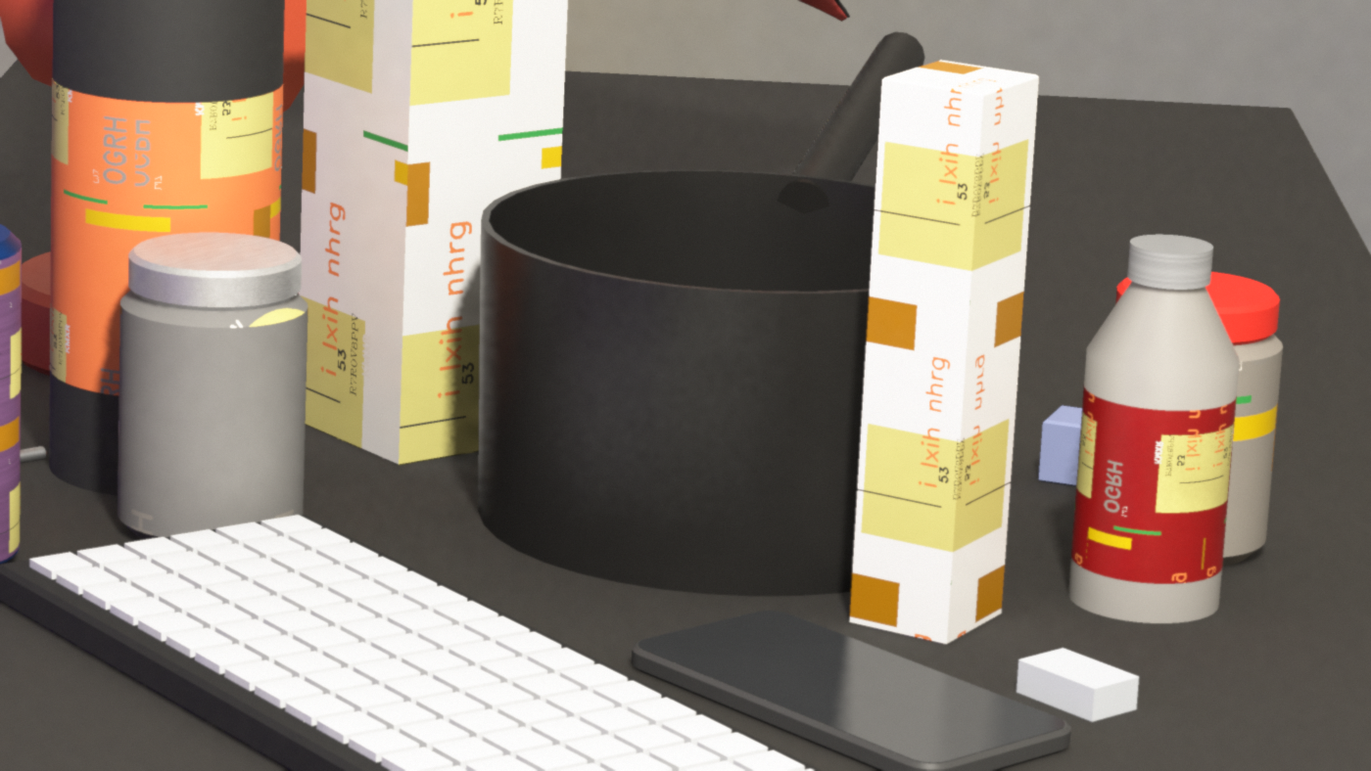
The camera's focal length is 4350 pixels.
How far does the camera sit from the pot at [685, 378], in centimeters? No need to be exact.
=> 156 cm
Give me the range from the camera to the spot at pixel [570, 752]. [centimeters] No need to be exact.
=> 137 cm
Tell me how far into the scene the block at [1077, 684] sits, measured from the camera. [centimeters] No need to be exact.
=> 147 cm
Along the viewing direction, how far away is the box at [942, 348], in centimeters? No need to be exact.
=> 152 cm
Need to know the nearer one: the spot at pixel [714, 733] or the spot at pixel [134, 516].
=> The spot at pixel [714, 733]
